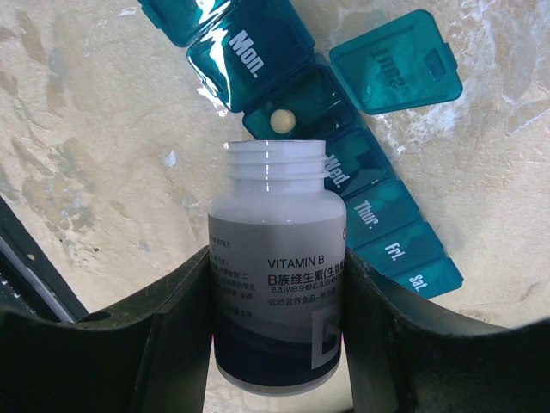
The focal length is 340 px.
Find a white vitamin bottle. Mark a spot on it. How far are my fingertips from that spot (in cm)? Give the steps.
Where the fingertips would meet: pixel (278, 252), depth ≈ 14.9 cm
White vitamin bottle: pixel (278, 227), depth ≈ 10.0 cm
Ahead = object depth - fingertip depth = 10.0 - 14.9 = -4.9 cm
Right of the fingertips ≈ 0.0 cm
Down from the fingertips ≈ -1.3 cm
Straight-line distance = √(ahead² + right² + down²) = √((-4.9)² + 0.0² + (-1.3)²) = 5.1 cm
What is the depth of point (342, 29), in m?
0.130
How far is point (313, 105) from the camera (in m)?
0.128
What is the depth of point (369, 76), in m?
0.110
